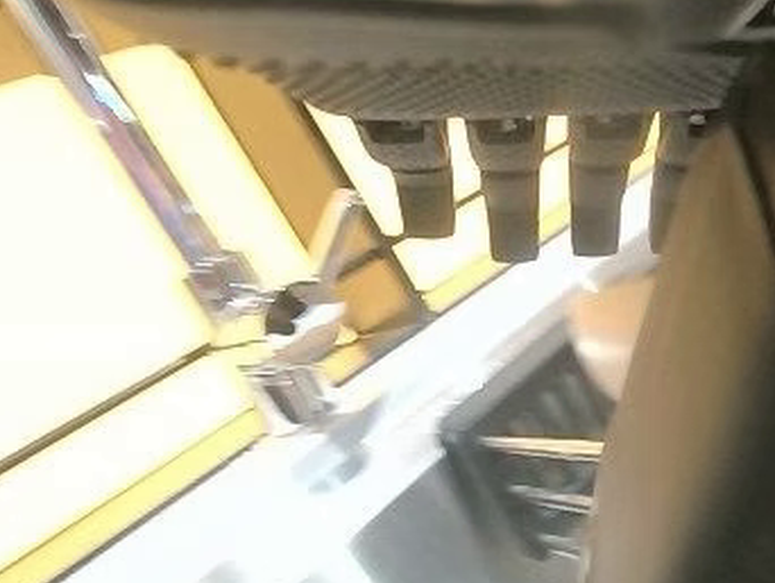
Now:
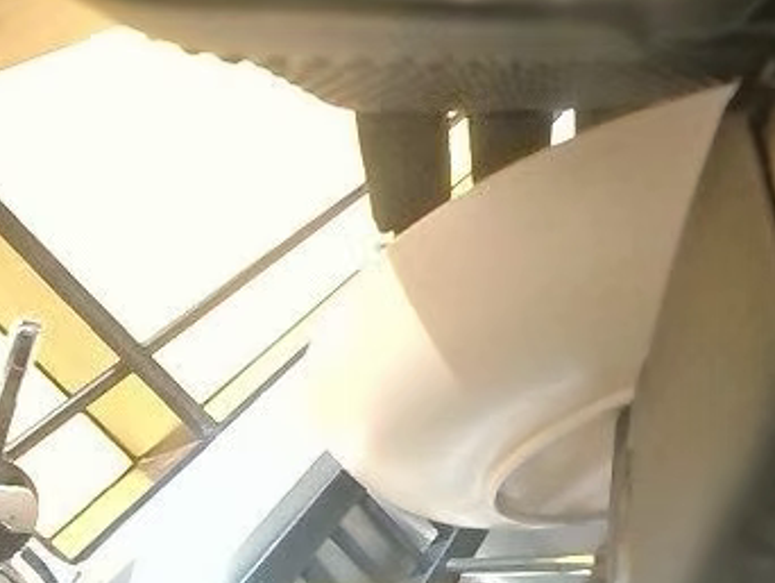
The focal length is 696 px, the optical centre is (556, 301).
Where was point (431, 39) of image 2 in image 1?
on the gripper
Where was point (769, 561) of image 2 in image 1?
on the gripper
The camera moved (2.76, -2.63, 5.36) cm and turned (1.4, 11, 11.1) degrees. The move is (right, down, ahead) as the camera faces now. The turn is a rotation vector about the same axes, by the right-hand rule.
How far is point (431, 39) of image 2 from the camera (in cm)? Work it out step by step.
Same point in image 1: it moves with the camera, so can't triangulate
Estimated depth: about 6.4 cm
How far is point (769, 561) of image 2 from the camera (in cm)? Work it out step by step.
Same point in image 1: it moves with the camera, so can't triangulate
Estimated depth: about 6.8 cm
